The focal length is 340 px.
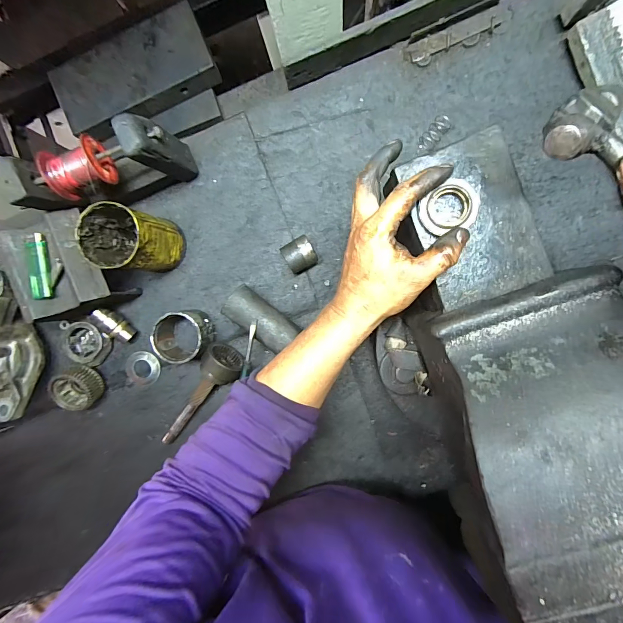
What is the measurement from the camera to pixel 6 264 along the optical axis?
422 millimetres

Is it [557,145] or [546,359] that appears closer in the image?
[557,145]

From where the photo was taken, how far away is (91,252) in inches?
15.80

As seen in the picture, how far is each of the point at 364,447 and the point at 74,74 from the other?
82.8cm

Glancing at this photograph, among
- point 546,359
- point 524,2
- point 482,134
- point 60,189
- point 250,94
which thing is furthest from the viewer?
point 250,94

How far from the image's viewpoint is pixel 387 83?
452 mm

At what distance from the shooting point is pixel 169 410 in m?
0.52

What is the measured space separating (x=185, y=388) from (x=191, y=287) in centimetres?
15.1

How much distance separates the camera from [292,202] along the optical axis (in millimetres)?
477

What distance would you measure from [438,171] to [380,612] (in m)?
0.34

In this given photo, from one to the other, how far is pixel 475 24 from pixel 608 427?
48.9 cm

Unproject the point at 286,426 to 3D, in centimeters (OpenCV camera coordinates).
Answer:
(-2.3, 10.7, 31.8)

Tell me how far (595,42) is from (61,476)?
38.85 inches

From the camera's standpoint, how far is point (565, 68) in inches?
17.18

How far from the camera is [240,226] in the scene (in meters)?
0.48

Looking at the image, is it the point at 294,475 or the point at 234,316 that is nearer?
the point at 234,316

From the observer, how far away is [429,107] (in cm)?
45.6

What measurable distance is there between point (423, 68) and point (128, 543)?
0.59 meters

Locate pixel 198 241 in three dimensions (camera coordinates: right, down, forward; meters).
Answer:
(-0.161, -0.099, 0.486)

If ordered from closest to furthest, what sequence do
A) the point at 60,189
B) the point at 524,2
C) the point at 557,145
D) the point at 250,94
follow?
the point at 557,145
the point at 60,189
the point at 524,2
the point at 250,94

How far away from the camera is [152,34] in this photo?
2.032ft

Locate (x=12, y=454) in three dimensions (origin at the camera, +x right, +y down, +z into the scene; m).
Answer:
(-0.493, 0.236, 0.562)

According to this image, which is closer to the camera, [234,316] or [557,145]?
[557,145]
